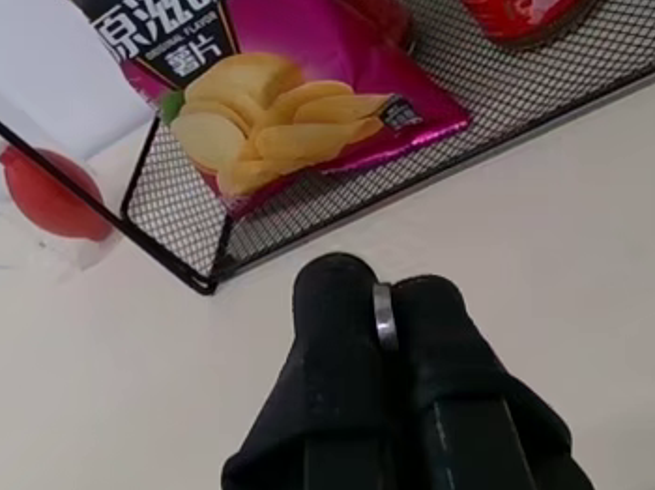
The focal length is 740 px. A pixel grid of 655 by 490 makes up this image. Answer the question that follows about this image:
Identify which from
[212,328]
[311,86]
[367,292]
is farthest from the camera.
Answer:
[212,328]

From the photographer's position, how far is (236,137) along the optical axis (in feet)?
1.07

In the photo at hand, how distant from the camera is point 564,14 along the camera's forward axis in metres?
0.31

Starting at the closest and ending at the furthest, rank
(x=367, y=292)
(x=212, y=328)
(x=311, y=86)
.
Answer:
(x=367, y=292) → (x=311, y=86) → (x=212, y=328)

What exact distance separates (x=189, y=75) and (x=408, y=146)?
0.10 metres

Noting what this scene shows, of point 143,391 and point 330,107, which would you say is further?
point 143,391

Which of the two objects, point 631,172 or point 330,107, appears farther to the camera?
point 330,107

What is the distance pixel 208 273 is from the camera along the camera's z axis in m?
0.38

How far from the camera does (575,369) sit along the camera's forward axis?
0.22 metres

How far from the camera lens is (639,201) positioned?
0.24 metres

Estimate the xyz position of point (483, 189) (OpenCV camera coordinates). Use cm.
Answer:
(6.2, -2.2, 29.8)

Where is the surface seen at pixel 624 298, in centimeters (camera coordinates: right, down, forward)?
(9.0, 1.6, 22.6)

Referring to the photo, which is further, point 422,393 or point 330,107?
point 330,107

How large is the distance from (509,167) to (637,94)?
2.08 inches

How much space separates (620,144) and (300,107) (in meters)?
0.13

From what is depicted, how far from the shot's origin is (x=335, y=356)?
76 mm

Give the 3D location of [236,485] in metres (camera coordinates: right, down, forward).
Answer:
(-0.008, 0.022, 0.066)

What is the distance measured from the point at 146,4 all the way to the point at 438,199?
142 mm

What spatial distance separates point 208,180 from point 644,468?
9.47 inches

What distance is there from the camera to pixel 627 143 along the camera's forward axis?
26.4 cm

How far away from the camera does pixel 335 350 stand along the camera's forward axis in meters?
0.08

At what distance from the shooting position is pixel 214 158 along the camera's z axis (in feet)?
1.12

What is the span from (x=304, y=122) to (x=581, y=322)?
147 mm
